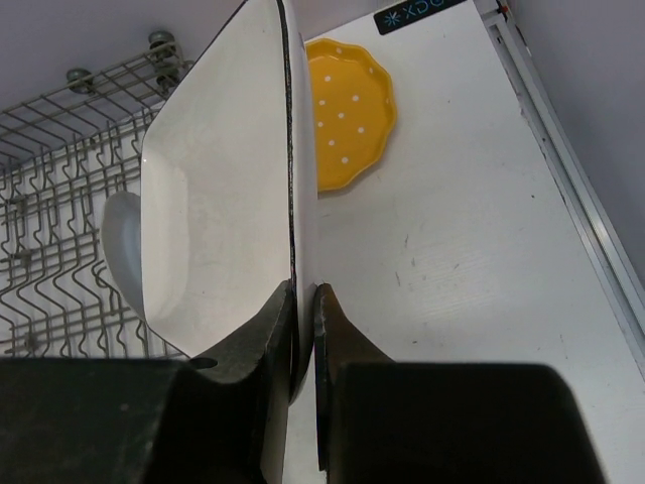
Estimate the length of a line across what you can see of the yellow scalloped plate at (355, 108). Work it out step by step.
Physical size ≈ 15.9 cm
Edge pixels: (348, 44), (359, 173)
Size in pixels = √((359 − 348)² + (173 − 44)²) = 129 px
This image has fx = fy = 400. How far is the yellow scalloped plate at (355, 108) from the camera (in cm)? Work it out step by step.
Depth = focal length × physical size ÷ size in pixels = 400 × 15.9 ÷ 129 = 49.3 cm
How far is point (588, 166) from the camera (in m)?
0.414
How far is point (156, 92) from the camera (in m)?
0.516
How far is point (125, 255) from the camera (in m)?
0.375
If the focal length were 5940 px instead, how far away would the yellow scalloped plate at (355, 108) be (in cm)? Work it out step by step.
Depth = focal length × physical size ÷ size in pixels = 5940 × 15.9 ÷ 129 = 732.1 cm
